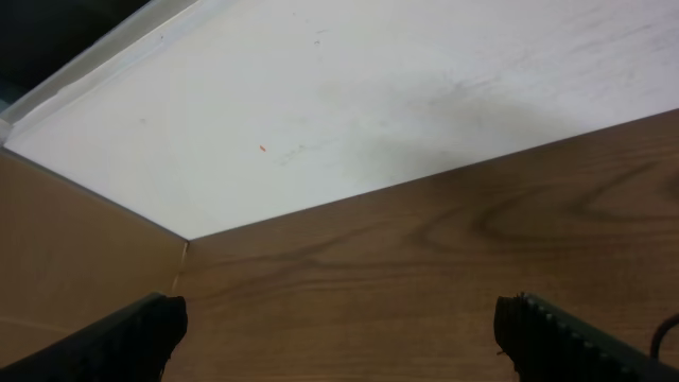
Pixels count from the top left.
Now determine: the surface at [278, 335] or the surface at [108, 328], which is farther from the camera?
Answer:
The surface at [278, 335] is the farther one.
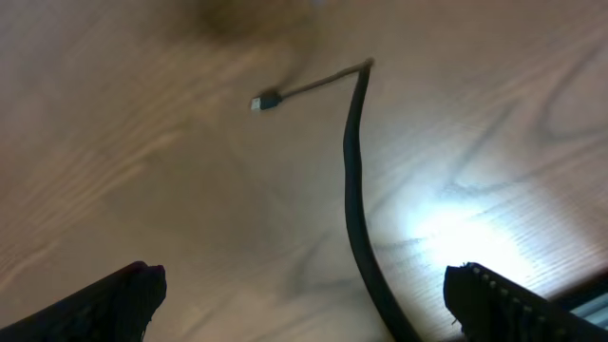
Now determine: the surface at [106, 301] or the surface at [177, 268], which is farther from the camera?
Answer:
The surface at [177, 268] is the farther one.
